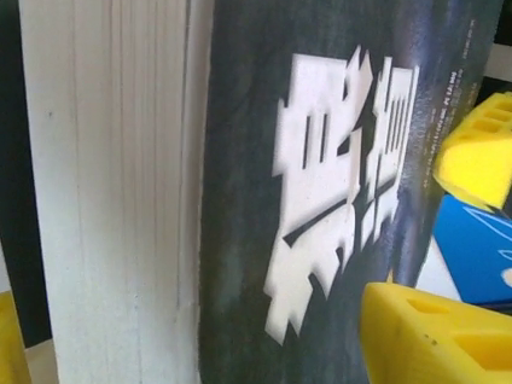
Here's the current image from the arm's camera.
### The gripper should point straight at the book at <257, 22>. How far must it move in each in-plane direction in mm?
6 to the right; 58 up

